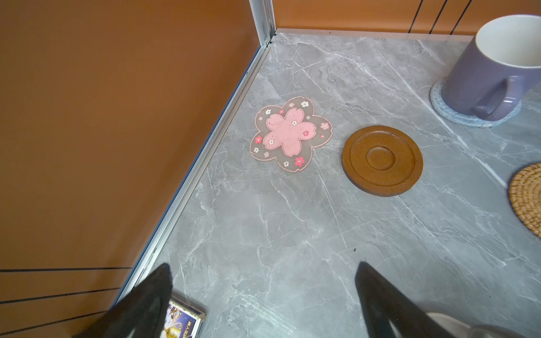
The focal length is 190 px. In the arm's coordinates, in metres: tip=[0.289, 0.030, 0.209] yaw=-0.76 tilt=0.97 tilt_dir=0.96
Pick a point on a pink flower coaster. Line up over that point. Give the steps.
Pink flower coaster: at (289, 133)
Spot straight below the gripper: (292, 273)
Offset right in the picture ≈ 0.013 m
Offset up in the picture ≈ 0.218 m
Picture right, in the arm's axes = (cos(yaw), sin(yaw)) = (cos(-0.76), sin(-0.76)) = (0.725, -0.689)
Picture up, in the arm's axes = (-sin(yaw), cos(yaw)) = (0.689, 0.725)
Move = offset right * picture right + offset up * picture up = 0.013 * (0.725, -0.689) + 0.218 * (0.689, 0.725) = (0.160, 0.149) m
Target = tip + move = (0.289, 0.030) + (0.160, 0.149) = (0.449, 0.179) m
Length of the move = sqrt(0.160^2 + 0.149^2) = 0.219 m
Lined up before the move (within 0.02 m)? 0.219 >= 0.02, so no
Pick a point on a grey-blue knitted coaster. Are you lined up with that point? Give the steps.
Grey-blue knitted coaster: at (444, 110)
Spot straight below the gripper: (292, 273)
Offset right in the picture ≈ 0.261 m
Offset up in the picture ≈ 0.213 m
Picture right, in the arm's axes = (cos(yaw), sin(yaw)) = (cos(-0.76), sin(-0.76)) = (0.725, -0.689)
Picture up, in the arm's axes = (-sin(yaw), cos(yaw)) = (0.689, 0.725)
Move = offset right * picture right + offset up * picture up = 0.261 * (0.725, -0.689) + 0.213 * (0.689, 0.725) = (0.336, -0.025) m
Target = tip + move = (0.289, 0.030) + (0.336, -0.025) = (0.625, 0.005) m
Length of the move = sqrt(0.336^2 + (-0.025)^2) = 0.337 m
Lined up (within 0.02 m)? 0.337 >= 0.02, so no
